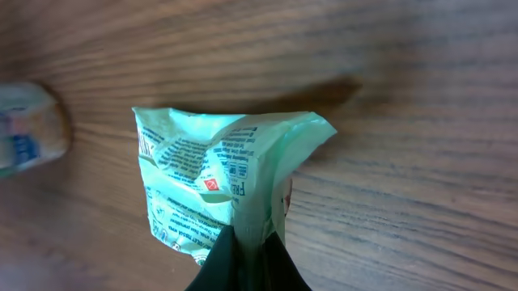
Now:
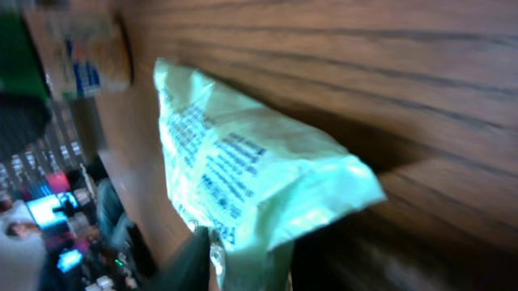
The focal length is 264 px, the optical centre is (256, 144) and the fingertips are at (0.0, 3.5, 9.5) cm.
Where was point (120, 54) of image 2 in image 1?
[59, 120]
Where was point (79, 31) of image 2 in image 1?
[11, 102]
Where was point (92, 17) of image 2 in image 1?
[19, 88]
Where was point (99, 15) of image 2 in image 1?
[25, 86]
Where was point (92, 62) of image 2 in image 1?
[32, 132]
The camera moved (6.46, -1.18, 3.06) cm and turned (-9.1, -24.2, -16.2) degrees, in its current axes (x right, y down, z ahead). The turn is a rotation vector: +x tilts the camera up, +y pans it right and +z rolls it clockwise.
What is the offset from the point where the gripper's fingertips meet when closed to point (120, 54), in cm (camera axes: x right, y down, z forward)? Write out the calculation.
Same point in image 1: (59, 120)
Lens distortion: small
Without the rotation = (59, 120) rotated by (9.1, 24.2, 16.2) degrees = (209, 52)
Disparity in x = 209 − 120 = 89 px
Pixels from centre = 209 − 256 = -47 px
Depth = (focal length × move right − pixels from centre × move ahead) ÷ disparity = (264 × 6.46 − (-47) × 3.06) ÷ 89 = (1705.44 − (-143.82)) ÷ 89 = 1849.26 ÷ 89 = 20.8 cm
Right of the camera ≈ -10.9 cm
Down from the camera ≈ -7.2 cm
From the fingertips = (right, down, depth) − fingertips = (-10.9, -7.2, 20.8) − (0.0, 3.5, 9.5) = (-10.9, -10.7, 11.3) cm
Would the fingertips close on that exact spot? no
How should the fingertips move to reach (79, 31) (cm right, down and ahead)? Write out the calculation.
Same point in image 1: (11, 102)
Lens distortion: small
Without the rotation = (11, 102) rotated by (9.1, 24.2, 16.2) degrees = (181, 31)
Disparity in x = 181 − 79 = 102 px
Pixels from centre = 181 − 256 = -75 px
Depth = (focal length × move right − pixels from centre × move ahead) ÷ disparity = (264 × 6.46 − (-75) × 3.06) ÷ 102 = (1705.44 − (-229.5)) ÷ 102 = 1934.94 ÷ 102 = 19.0 cm
Right of the camera ≈ -12.9 cm
Down from the camera ≈ -8.3 cm
From the fingertips = (right, down, depth) − fingertips = (-12.9, -8.3, 19.0) − (0.0, 3.5, 9.5) = (-12.9, -11.8, 9.5) cm
Would the fingertips close on that exact spot? no
